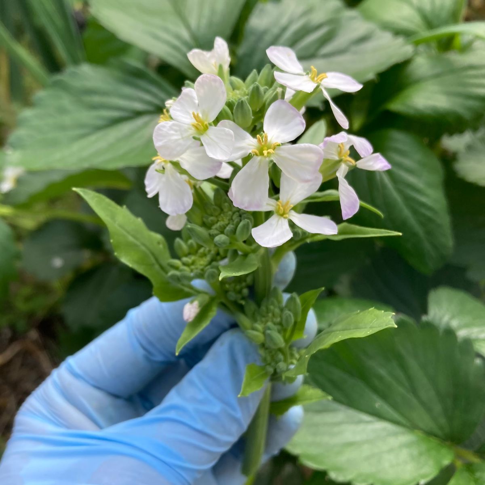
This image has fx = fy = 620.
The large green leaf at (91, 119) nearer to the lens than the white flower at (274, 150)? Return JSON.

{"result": false}

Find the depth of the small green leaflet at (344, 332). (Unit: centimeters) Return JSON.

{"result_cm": 14.9}

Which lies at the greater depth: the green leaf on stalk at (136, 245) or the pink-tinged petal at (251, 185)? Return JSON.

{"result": "green leaf on stalk"}

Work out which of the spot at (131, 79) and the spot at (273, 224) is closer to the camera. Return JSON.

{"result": "spot at (273, 224)"}

